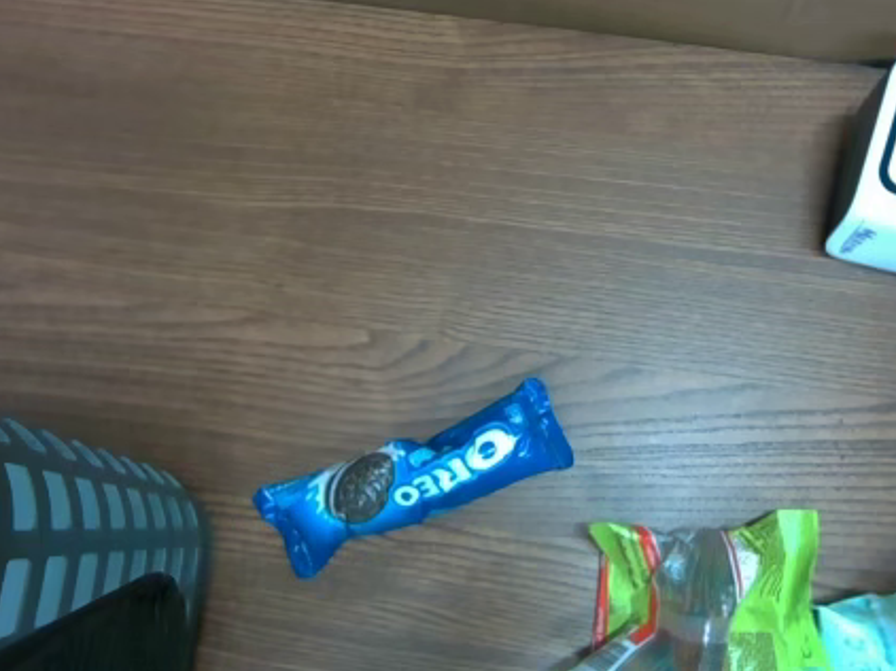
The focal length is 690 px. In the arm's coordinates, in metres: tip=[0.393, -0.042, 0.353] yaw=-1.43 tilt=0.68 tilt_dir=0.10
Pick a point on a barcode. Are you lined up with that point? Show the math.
Barcode: at (606, 659)
Where the gripper would land if lowered vertically: (516, 545)
Gap right in the image ≈ 0.054 m
Gap up in the image ≈ -0.063 m
Image right, in the arm's axes = (cos(yaw), sin(yaw)) = (cos(-1.43), sin(-1.43)) = (0.140, -0.990)
Image up, in the arm's axes = (-sin(yaw), cos(yaw)) = (0.990, 0.140)
Move = gap right × image right + gap up × image up = 0.054 × (0.140, -0.990) + (-0.063) × (0.990, 0.140) = (-0.055, -0.062) m
Goal = tip + move = (0.393, -0.042) + (-0.055, -0.062) = (0.338, -0.104) m
Length of the move = √((-0.055)² + (-0.062)²) = 0.083 m
Lined up (within 0.02 m)? 0.083 ≥ 0.02, so no
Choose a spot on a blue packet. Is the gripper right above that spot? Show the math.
Blue packet: at (374, 495)
Where the gripper would land if lowered vertically: (516, 545)
Gap right in the image ≈ -0.087 m
Gap up in the image ≈ 0.029 m
Image right, in the arm's axes = (cos(yaw), sin(yaw)) = (cos(-1.43), sin(-1.43)) = (0.140, -0.990)
Image up, in the arm's axes = (-sin(yaw), cos(yaw)) = (0.990, 0.140)
Move = gap right × image right + gap up × image up = -0.087 × (0.140, -0.990) + 0.029 × (0.990, 0.140) = (0.017, 0.090) m
Goal = tip + move = (0.393, -0.042) + (0.017, 0.090) = (0.410, 0.048) m
Length of the move = √(0.017² + 0.090²) = 0.092 m
Lined up (within 0.02 m)? 0.092 ≥ 0.02, so no
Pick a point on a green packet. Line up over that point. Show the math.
Green packet: at (710, 652)
Where the gripper would land if lowered vertically: (516, 545)
Gap right in the image ≈ 0.107 m
Gap up in the image ≈ -0.056 m
Image right, in the arm's axes = (cos(yaw), sin(yaw)) = (cos(-1.43), sin(-1.43)) = (0.140, -0.990)
Image up, in the arm's axes = (-sin(yaw), cos(yaw)) = (0.990, 0.140)
Move = gap right × image right + gap up × image up = 0.107 × (0.140, -0.990) + (-0.056) × (0.990, 0.140) = (-0.040, -0.114) m
Goal = tip + move = (0.393, -0.042) + (-0.040, -0.114) = (0.353, -0.156) m
Length of the move = √((-0.040)² + (-0.114)²) = 0.121 m
Lined up before moving (within 0.02 m)? 0.121 ≥ 0.02, so no
